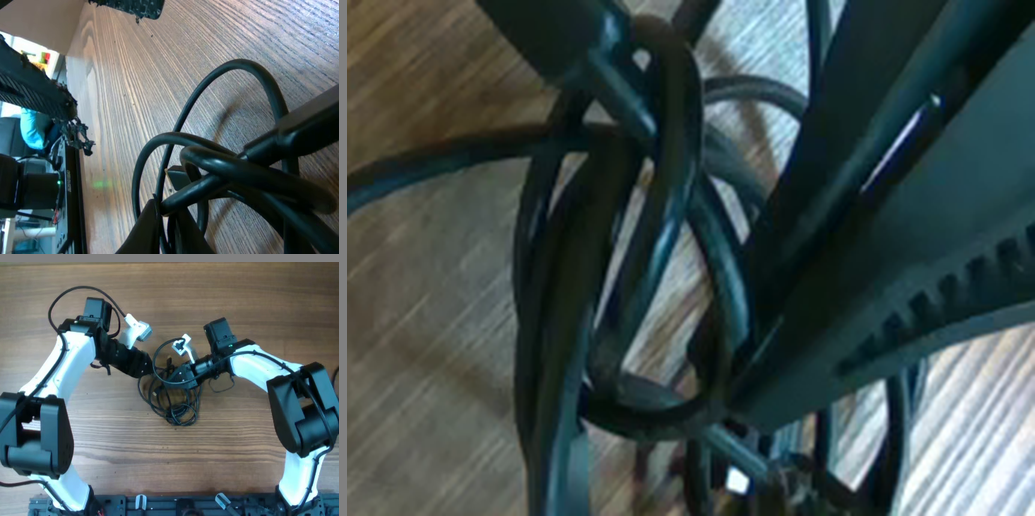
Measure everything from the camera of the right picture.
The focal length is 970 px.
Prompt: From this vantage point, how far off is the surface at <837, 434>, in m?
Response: 0.276 m

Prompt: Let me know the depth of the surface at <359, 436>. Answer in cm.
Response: 18.9 cm

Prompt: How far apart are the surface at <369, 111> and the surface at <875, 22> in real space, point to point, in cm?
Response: 10.0 cm

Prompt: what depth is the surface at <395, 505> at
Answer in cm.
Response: 19.5 cm

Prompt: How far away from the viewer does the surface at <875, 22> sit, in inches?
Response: 5.4 in

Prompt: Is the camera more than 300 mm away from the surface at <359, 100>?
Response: no

